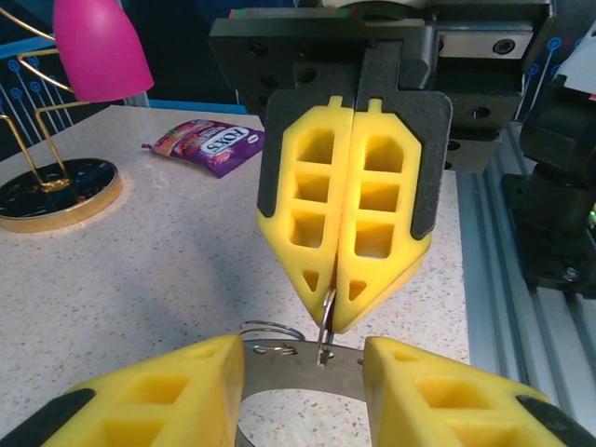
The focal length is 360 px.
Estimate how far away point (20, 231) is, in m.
0.429
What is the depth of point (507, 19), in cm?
10.3
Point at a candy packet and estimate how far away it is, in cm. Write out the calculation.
Position in the image: (216, 144)
Edges: (160, 138), (252, 155)
Size in pixels = √((252 - 160)² + (155 - 138)²) = 94 px
Physical size ≈ 15.0 cm
Distance = focal length × physical size / size in pixels = 360 × 15.0 / 94 = 57.4 cm
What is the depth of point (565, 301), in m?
0.319
